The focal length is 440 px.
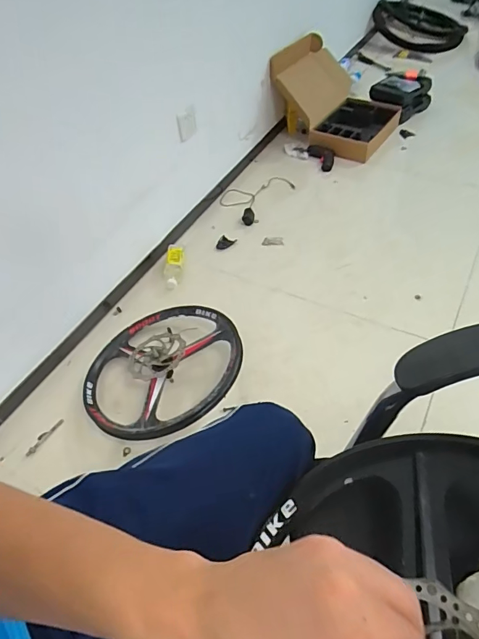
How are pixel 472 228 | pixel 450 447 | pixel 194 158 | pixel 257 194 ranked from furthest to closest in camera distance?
pixel 257 194
pixel 194 158
pixel 472 228
pixel 450 447

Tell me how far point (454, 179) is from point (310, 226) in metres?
0.550

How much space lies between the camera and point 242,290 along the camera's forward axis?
134.8 centimetres

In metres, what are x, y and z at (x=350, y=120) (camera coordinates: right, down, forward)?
(0.481, -0.865, 1.910)

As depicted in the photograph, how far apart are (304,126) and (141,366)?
153.5 cm

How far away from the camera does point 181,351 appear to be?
111.3 centimetres

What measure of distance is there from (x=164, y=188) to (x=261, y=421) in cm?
109.7

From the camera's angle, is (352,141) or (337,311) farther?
(352,141)

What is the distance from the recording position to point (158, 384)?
3.420 ft

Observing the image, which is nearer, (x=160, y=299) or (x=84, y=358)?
(x=84, y=358)

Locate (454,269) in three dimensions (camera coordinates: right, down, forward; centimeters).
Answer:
(62.8, -14.7, 128.7)

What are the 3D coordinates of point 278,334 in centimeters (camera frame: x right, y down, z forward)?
(11.2, 4.1, 125.4)

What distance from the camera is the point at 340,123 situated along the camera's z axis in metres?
1.917

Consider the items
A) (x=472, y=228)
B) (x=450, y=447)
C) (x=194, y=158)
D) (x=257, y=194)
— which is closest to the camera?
(x=450, y=447)

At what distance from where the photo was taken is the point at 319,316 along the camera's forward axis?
128.1 cm

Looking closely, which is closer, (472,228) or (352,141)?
(472,228)

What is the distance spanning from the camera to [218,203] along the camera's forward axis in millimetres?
1698

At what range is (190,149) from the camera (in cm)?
149.4

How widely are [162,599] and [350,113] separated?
2079mm

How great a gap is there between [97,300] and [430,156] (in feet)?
4.634

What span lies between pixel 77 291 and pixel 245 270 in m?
0.554

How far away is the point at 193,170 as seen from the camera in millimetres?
1564

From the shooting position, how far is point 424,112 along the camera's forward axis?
6.609 feet
